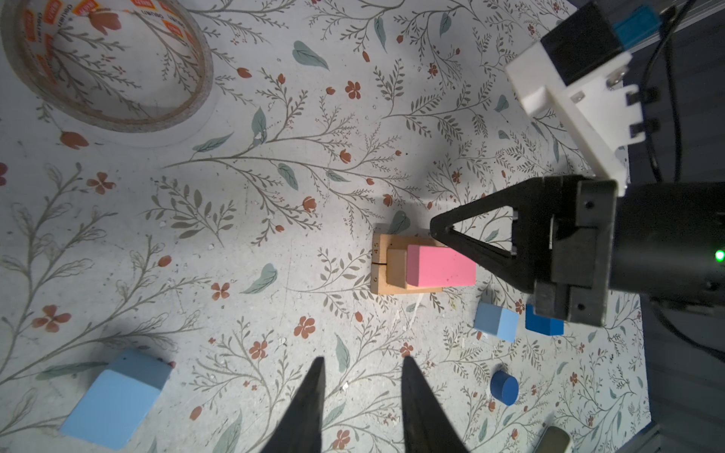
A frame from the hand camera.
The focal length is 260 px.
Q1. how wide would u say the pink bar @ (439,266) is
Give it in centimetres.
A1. About 2.8 cm, judging by the image.

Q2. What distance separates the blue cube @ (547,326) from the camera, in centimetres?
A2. Around 30.9 cm.

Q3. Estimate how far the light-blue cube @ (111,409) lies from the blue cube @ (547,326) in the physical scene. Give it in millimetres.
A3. 397 mm or so.

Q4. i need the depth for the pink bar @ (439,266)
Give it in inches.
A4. 7.7 in from the camera.

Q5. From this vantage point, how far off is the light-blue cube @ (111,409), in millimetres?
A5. 130 mm.

